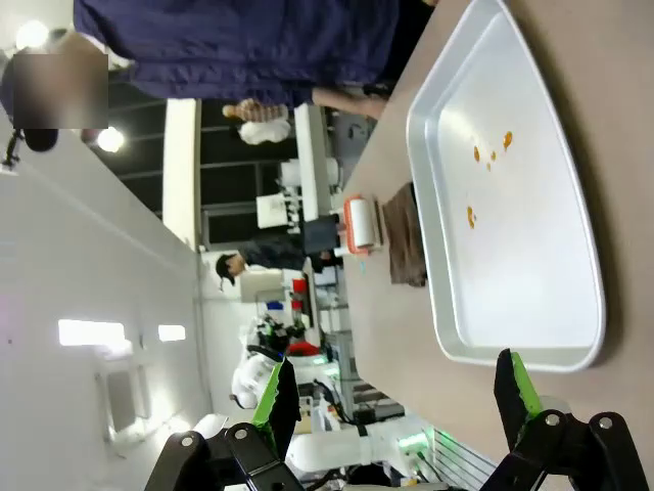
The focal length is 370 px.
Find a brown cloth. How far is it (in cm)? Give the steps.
Pixel: (401, 210)
Endpoints: (398, 191), (410, 285)
Size in pixels = sqrt((410 - 398)^2 + (285 - 191)^2) = 95 px
Real size: about 16.3 cm
Distance from the camera = focal length * real size / size in pixels = 370 * 16.3 / 95 = 63.5 cm
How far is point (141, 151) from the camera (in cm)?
518.1
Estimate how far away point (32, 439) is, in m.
1.433
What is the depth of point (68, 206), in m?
2.316
